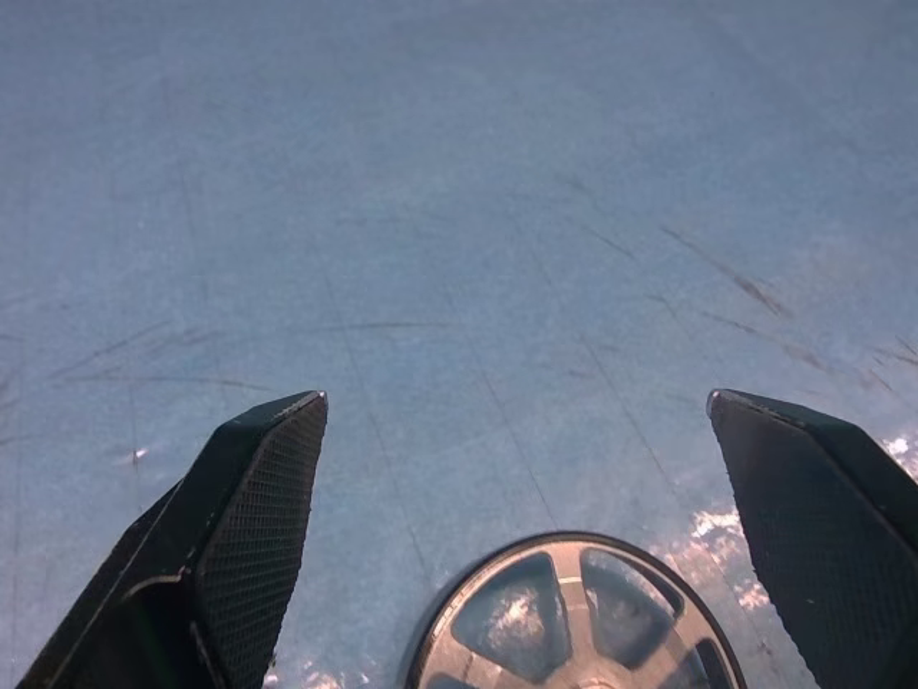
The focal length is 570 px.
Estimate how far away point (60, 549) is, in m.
0.183
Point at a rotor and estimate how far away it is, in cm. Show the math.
Pixel: (574, 619)
Endpoints: (432, 610), (707, 610)
Apparent span = 707 - 432 = 275 px
Actual span ~ 7.7 cm
Distance = focal length * actual span / apparent span = 570 * 7.7 / 275 = 16.0 cm
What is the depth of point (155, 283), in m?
0.235
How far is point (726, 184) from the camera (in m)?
0.262
